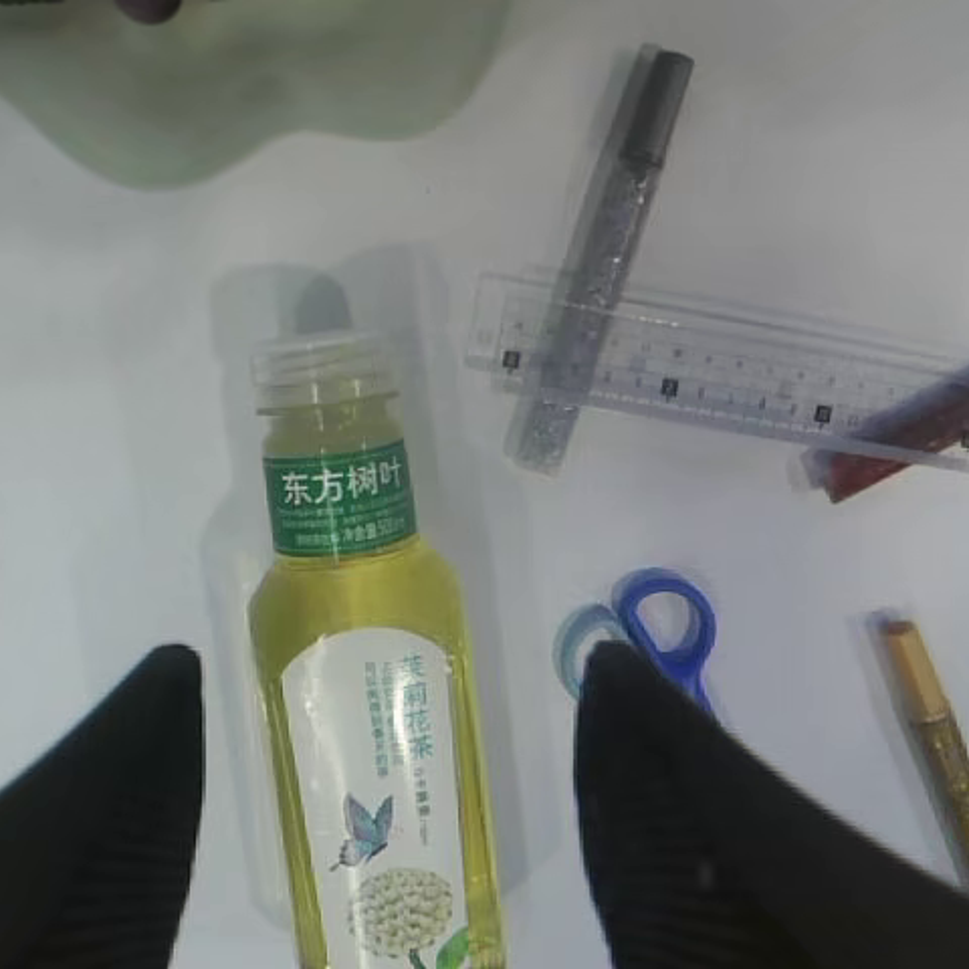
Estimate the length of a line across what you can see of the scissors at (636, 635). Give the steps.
Actual size: about 4.9 cm
Opposite edges: (562, 627), (712, 645)
Apparent size = sqrt((712 - 562)^2 + (645 - 627)^2) = 151 px
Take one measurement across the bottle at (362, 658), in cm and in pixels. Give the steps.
Actual size: about 5.6 cm
Opposite edges: (259, 673), (467, 644)
Apparent size = sqrt((467 - 259)^2 + (673 - 644)^2) = 210 px
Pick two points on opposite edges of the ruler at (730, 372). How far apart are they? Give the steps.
Actual size: about 3.9 cm
Opposite edges: (720, 429), (742, 308)
Apparent size = sqrt((742 - 720)^2 + (429 - 308)^2) = 123 px
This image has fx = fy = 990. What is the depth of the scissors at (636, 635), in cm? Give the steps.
Distance from the camera = focal length * actual size / apparent size = 990 * 4.9 / 151 = 32.1 cm
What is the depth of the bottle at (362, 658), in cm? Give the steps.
Distance from the camera = focal length * actual size / apparent size = 990 * 5.6 / 210 = 26.4 cm
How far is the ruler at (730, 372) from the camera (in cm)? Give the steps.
Distance from the camera = focal length * actual size / apparent size = 990 * 3.9 / 123 = 31.4 cm
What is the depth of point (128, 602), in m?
0.31
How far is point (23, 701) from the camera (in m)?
0.31
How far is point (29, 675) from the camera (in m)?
0.31
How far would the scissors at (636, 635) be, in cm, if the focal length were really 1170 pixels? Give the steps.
Distance from the camera = focal length * actual size / apparent size = 1170 * 4.9 / 151 = 38.0 cm
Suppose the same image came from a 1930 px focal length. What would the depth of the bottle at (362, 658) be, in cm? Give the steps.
Distance from the camera = focal length * actual size / apparent size = 1930 * 5.6 / 210 = 51.5 cm
